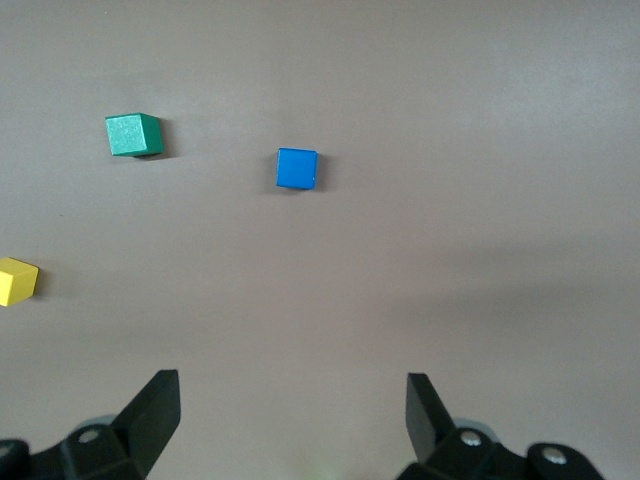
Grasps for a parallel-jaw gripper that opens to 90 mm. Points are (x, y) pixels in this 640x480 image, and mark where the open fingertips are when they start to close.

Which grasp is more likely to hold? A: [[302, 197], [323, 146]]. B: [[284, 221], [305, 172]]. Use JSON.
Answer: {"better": "A", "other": "finger_hits_object"}

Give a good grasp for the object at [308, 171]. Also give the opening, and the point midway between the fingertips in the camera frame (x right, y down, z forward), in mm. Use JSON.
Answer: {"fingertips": [[272, 166], [324, 171]], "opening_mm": 70, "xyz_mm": [-33, -98, 525]}

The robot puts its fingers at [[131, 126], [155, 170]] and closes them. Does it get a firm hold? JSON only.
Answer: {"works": false, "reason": "finger_hits_object"}

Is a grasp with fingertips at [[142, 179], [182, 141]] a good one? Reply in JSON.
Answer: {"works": false, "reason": "slips"}

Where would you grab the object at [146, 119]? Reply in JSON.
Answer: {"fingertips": [[120, 157], [157, 116]]}

